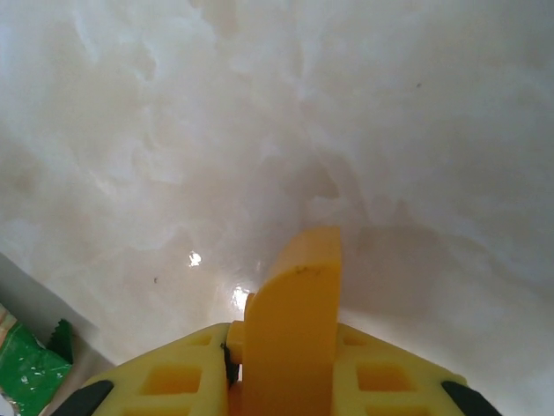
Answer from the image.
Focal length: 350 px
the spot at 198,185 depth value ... 4.4 inches
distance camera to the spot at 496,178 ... 3.5 inches
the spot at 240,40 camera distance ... 4.0 inches
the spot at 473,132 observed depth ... 3.5 inches
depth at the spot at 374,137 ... 3.8 inches
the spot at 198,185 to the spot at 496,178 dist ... 3.3 inches
